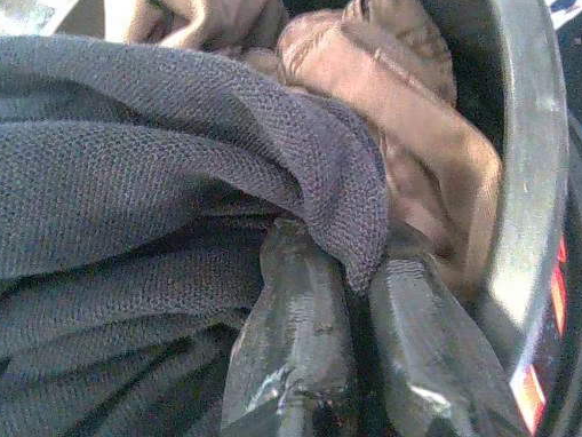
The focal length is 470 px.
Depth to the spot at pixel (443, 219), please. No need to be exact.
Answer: The camera is 12 cm from the spot at pixel (443, 219).
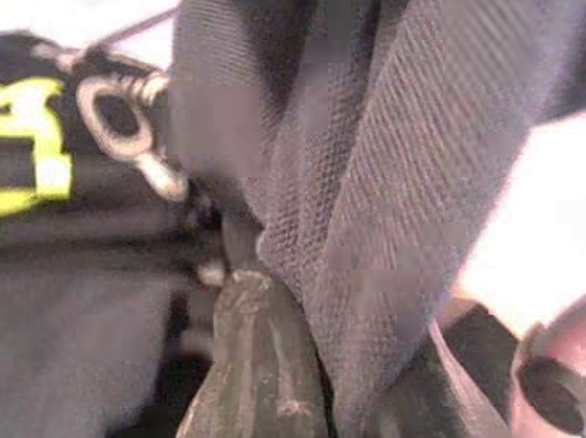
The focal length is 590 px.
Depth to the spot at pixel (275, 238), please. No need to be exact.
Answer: The camera is 7 cm from the spot at pixel (275, 238).
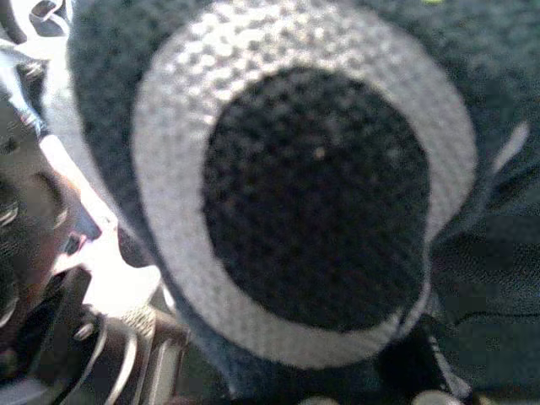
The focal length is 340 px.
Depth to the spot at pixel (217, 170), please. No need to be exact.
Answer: The camera is 7 cm from the spot at pixel (217, 170).
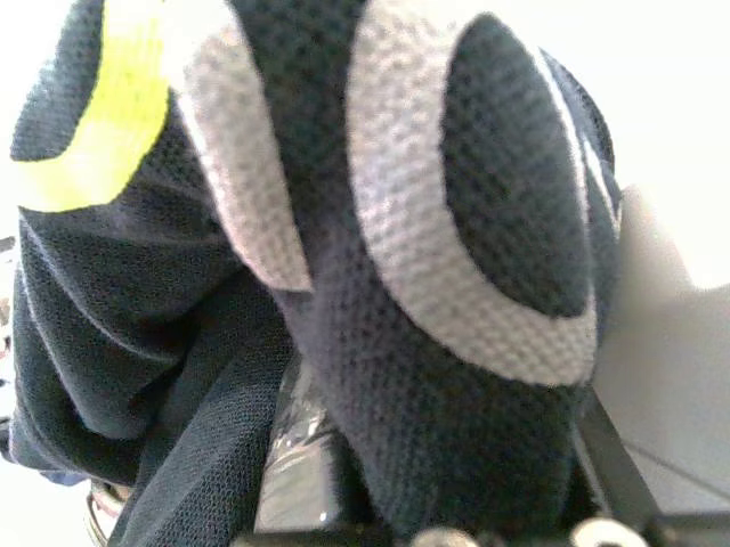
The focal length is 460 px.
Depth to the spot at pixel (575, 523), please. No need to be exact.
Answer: The camera is 7 cm from the spot at pixel (575, 523).
